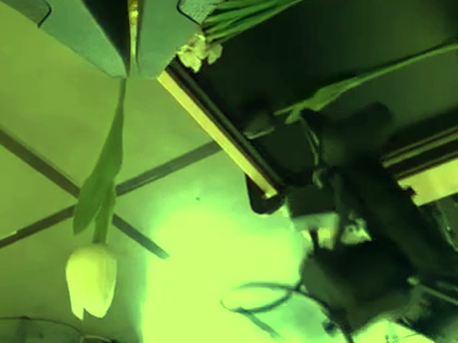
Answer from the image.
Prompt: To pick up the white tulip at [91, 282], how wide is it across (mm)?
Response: 32

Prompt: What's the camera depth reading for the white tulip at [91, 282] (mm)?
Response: 273

